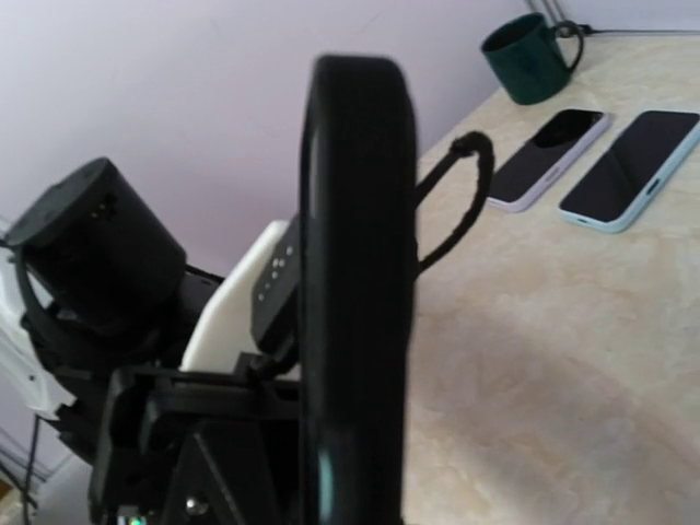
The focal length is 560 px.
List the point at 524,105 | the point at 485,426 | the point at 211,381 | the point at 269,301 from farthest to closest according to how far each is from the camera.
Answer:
the point at 524,105, the point at 485,426, the point at 211,381, the point at 269,301

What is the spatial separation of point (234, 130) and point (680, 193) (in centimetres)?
50.9

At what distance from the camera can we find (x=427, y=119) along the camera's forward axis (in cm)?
77.3

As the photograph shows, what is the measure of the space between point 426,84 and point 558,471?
0.582 metres

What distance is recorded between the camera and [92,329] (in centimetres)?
23.7

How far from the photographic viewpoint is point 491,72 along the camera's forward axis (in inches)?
30.89

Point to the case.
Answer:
(356, 272)

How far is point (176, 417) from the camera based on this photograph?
0.154 meters

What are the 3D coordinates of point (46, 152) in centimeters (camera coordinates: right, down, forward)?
(-35.7, -13.2, 61.4)

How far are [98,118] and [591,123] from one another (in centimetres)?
55.3

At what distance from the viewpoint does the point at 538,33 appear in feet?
1.960

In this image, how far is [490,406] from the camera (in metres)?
0.378

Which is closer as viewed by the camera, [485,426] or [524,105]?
[485,426]

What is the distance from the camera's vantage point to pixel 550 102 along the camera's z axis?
63.5 centimetres

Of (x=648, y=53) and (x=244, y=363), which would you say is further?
(x=648, y=53)

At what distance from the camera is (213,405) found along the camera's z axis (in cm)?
16.5

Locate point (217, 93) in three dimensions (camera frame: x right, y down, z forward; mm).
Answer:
(-158, -209, 665)

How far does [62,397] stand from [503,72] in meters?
0.590
